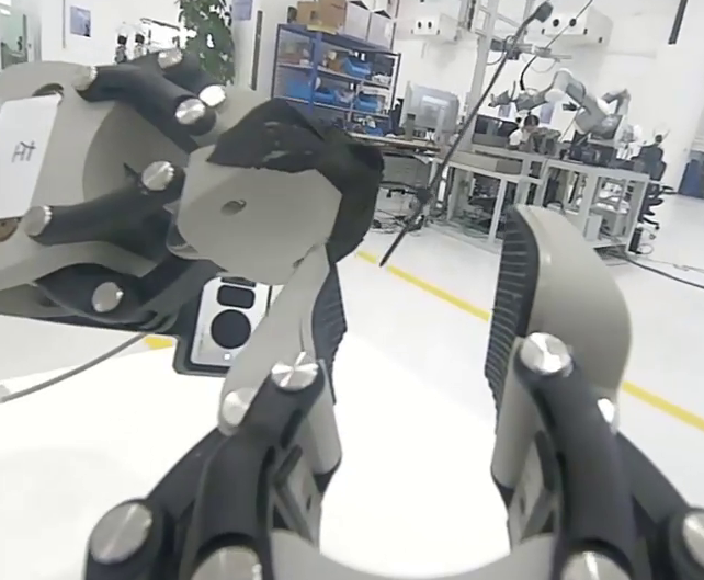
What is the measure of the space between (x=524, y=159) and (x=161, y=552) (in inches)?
166.87

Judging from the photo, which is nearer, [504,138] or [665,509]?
[665,509]

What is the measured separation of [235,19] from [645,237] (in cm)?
472.4

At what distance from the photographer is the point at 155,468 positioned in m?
0.404

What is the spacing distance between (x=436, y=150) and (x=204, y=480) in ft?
14.535

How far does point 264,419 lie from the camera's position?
81 mm

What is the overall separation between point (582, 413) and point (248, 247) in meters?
0.093

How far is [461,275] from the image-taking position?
10.435 feet

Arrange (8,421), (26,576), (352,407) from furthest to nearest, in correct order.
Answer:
(352,407)
(8,421)
(26,576)

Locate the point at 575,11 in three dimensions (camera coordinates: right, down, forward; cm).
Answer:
(270.0, -336.9, 525.3)

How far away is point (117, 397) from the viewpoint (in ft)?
1.580

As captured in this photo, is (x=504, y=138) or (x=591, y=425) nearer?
(x=591, y=425)

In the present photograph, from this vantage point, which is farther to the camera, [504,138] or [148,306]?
[504,138]

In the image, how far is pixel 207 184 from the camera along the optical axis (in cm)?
11.9

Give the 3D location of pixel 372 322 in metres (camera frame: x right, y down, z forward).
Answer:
(0.118, 0.140, 2.349)

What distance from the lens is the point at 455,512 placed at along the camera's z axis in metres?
0.391

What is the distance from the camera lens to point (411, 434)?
0.479 m

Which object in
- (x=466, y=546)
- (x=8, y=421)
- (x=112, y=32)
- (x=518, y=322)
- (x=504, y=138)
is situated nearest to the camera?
(x=518, y=322)

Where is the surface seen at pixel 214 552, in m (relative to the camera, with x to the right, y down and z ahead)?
(-0.016, 0.032, 0.068)

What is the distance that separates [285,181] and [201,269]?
1.63 inches

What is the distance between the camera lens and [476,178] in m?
4.356

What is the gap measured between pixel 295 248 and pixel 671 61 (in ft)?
21.941

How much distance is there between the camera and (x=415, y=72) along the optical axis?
18.309 feet
